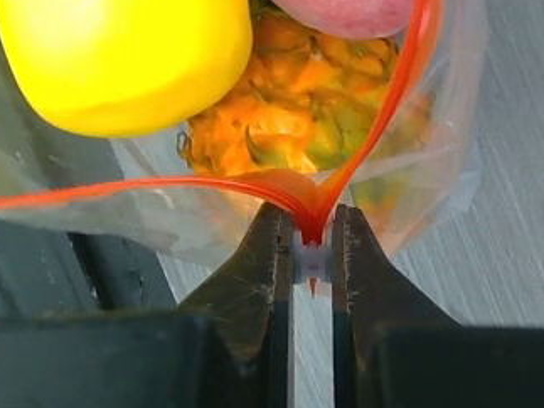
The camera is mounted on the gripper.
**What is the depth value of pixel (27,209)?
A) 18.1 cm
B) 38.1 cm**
B) 38.1 cm

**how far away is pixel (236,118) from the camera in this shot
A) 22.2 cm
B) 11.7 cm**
A) 22.2 cm

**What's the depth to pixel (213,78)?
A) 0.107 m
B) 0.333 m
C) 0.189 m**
C) 0.189 m

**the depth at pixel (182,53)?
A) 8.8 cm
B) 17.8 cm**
B) 17.8 cm

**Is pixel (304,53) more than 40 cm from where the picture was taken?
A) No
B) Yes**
A) No

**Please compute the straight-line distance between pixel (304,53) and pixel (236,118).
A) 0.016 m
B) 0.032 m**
B) 0.032 m

